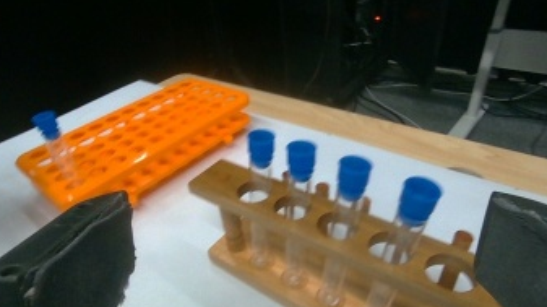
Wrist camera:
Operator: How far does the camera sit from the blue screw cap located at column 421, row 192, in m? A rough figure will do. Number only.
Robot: 0.15
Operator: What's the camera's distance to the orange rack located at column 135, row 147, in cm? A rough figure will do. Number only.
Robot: 36
